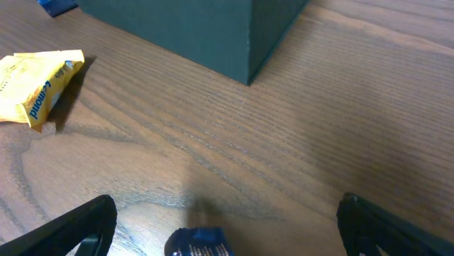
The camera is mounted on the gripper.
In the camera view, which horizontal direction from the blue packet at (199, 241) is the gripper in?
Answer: right
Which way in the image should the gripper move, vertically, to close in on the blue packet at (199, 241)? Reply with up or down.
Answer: down
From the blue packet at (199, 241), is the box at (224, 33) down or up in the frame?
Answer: up
